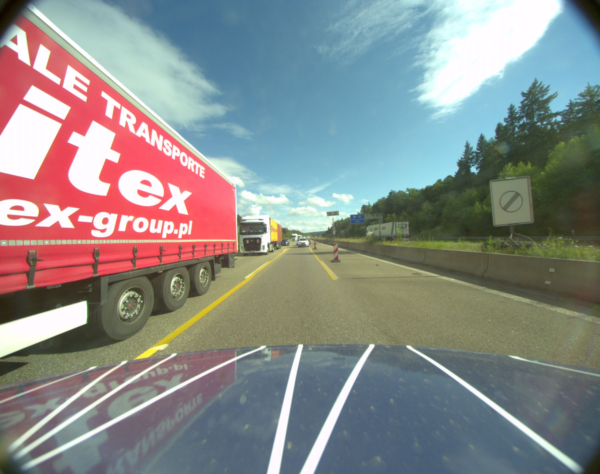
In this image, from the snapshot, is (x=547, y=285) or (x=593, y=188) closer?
(x=547, y=285)

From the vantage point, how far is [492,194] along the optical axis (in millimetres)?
7295

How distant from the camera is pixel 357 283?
7.42 meters

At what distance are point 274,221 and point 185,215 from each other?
66.8ft

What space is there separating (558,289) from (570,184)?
89.4 feet

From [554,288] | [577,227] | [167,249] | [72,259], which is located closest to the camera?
[72,259]

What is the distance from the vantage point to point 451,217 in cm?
4436

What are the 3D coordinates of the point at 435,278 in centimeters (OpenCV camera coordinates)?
(493, 143, 774)

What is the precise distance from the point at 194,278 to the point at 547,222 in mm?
36108

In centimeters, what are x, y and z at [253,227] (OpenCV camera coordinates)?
(-449, -112, 1994)

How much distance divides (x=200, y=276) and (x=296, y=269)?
5.56 metres

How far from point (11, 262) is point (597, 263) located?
1014 centimetres

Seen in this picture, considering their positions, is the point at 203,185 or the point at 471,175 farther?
the point at 471,175

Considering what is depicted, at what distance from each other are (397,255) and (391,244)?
2.12m

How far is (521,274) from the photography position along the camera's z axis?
595cm

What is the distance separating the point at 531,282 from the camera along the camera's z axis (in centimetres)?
568

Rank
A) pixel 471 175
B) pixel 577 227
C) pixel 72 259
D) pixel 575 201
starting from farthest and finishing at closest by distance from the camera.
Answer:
1. pixel 471 175
2. pixel 577 227
3. pixel 575 201
4. pixel 72 259

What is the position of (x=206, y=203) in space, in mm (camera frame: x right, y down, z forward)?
(-2737, -1046, 6075)

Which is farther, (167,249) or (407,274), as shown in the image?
(407,274)

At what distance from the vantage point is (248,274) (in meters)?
10.1

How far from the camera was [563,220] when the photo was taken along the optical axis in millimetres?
21658

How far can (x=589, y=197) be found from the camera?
19.1 metres

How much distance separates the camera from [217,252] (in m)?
6.81
